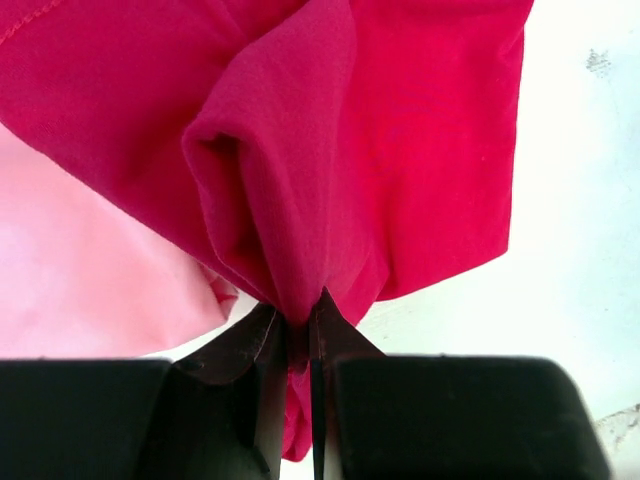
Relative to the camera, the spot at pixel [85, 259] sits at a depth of 0.231 meters.
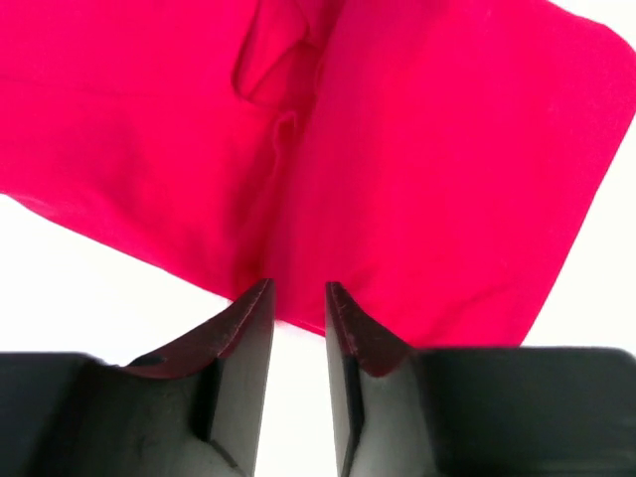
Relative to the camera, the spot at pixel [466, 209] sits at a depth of 0.233 meters.
